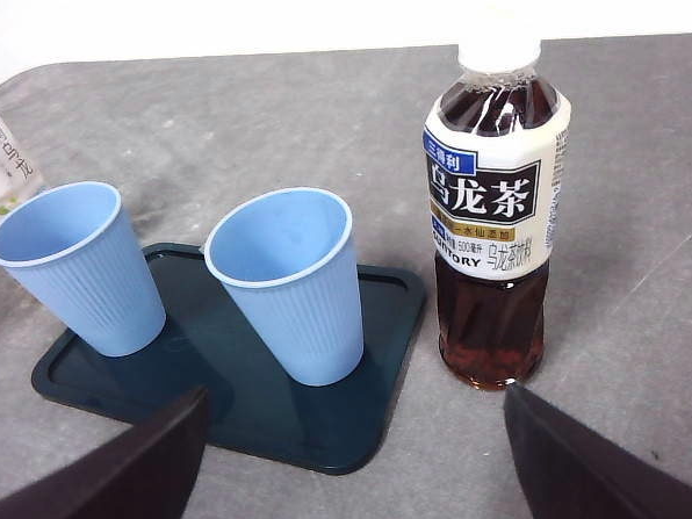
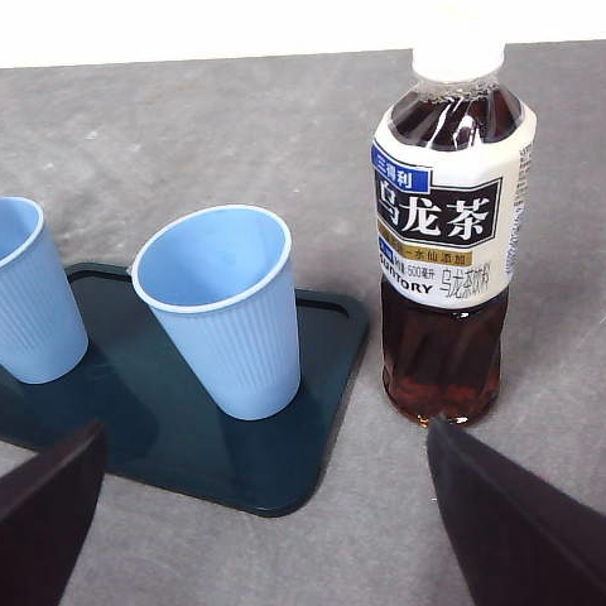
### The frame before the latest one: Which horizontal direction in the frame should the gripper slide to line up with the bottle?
Right

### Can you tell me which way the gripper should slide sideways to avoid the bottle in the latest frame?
Left

